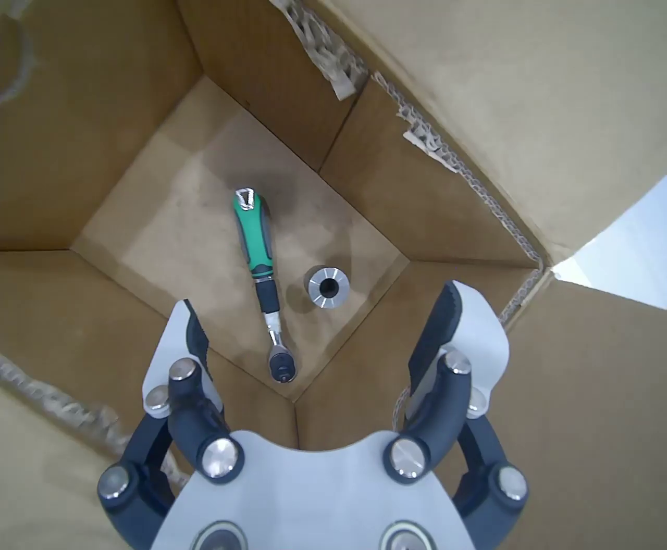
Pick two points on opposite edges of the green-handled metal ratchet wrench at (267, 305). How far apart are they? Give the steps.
Real size ≈ 20.1 cm
Opposite edges: (246, 188), (281, 382)
Size in the image = √((281 - 246)² + (382 - 188)²) = 197 px
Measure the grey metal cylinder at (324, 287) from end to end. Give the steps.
Real size ≈ 4.3 cm
Opposite edges: (306, 287), (349, 287)
Size in the image = 349 - 306 = 43 px
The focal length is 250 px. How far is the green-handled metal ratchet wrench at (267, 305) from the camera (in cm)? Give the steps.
Distance from the camera = focal length × real size / size in the image = 250 × 20.1 / 197 = 25.5 cm
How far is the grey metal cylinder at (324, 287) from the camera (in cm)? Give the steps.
Distance from the camera = focal length × real size / size in the image = 250 × 4.3 / 43 = 25.0 cm
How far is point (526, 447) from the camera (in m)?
0.113
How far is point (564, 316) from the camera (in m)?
0.133
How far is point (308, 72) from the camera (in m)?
0.139
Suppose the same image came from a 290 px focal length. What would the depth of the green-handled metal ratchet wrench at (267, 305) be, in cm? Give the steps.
Distance from the camera = focal length × real size / size in the image = 290 × 20.1 / 197 = 29.6 cm
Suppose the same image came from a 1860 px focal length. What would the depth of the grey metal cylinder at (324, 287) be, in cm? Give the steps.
Distance from the camera = focal length × real size / size in the image = 1860 × 4.3 / 43 = 186.0 cm
